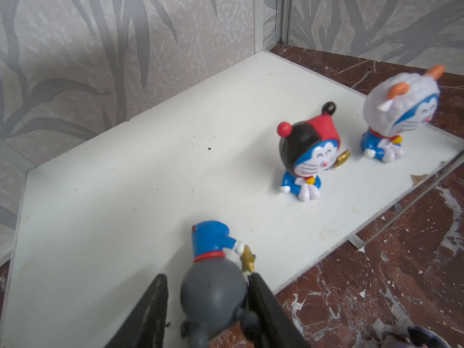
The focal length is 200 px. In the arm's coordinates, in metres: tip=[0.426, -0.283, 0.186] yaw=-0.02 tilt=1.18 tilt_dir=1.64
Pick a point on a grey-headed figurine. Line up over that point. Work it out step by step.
Grey-headed figurine: at (213, 289)
Where the gripper would land: (206, 286)
Gap right in the image ≈ 0.007 m
Gap up in the image ≈ -0.005 m
Image right, in the arm's axes = (cos(yaw), sin(yaw)) = (cos(-0.02), sin(-0.02)) = (1.000, -0.020)
Image up, in the arm's axes = (-sin(yaw), cos(yaw)) = (0.020, 1.000)
Move = gap right × image right + gap up × image up = 0.007 × (1.000, -0.020) + (-0.005) × (0.020, 1.000) = (0.007, -0.005) m
Goal = tip + move = (0.426, -0.283) + (0.007, -0.005) = (0.433, -0.288) m
Distance to move = √(0.007² + (-0.005)²) = 0.009 m
Lined up before the move (within 0.02 m)? 0.009 < 0.02, so yes
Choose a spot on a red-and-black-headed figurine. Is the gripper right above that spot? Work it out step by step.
Red-and-black-headed figurine: at (304, 154)
Where the gripper would land: (206, 286)
Gap right in the image ≈ 0.055 m
Gap up in the image ≈ 0.046 m
Image right, in the arm's axes = (cos(yaw), sin(yaw)) = (cos(-0.02), sin(-0.02)) = (1.000, -0.020)
Image up, in the arm's axes = (-sin(yaw), cos(yaw)) = (0.020, 1.000)
Move = gap right × image right + gap up × image up = 0.055 × (1.000, -0.020) + 0.046 × (0.020, 1.000) = (0.056, 0.045) m
Goal = tip + move = (0.426, -0.283) + (0.056, 0.045) = (0.482, -0.238) m
Distance to move = √(0.056² + 0.045²) = 0.072 m
Lined up (within 0.02 m)? 0.072 ≥ 0.02, so no
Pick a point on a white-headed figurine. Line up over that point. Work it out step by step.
White-headed figurine: at (400, 114)
Where the gripper would land: (206, 286)
Gap right in the image ≈ 0.108 m
Gap up in the image ≈ 0.062 m
Image right, in the arm's axes = (cos(yaw), sin(yaw)) = (cos(-0.02), sin(-0.02)) = (1.000, -0.020)
Image up, in the arm's axes = (-sin(yaw), cos(yaw)) = (0.020, 1.000)
Move = gap right × image right + gap up × image up = 0.108 × (1.000, -0.020) + 0.062 × (0.020, 1.000) = (0.109, 0.060) m
Goal = tip + move = (0.426, -0.283) + (0.109, 0.060) = (0.535, -0.223) m
Distance to move = √(0.109² + 0.060²) = 0.124 m
Lined up before the move (within 0.02 m)? 0.124 ≥ 0.02, so no
